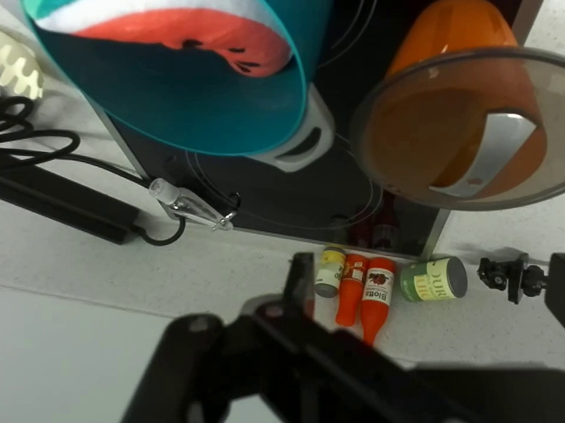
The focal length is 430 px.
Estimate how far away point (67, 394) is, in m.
0.457
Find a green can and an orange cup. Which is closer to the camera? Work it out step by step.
Green can: pixel (435, 279), depth ≈ 43.8 cm
Orange cup: pixel (458, 33), depth ≈ 17.2 cm
Compare the depths: 17.2 < 43.8
Answer: orange cup
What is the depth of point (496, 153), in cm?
17.6
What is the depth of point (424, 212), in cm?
38.7
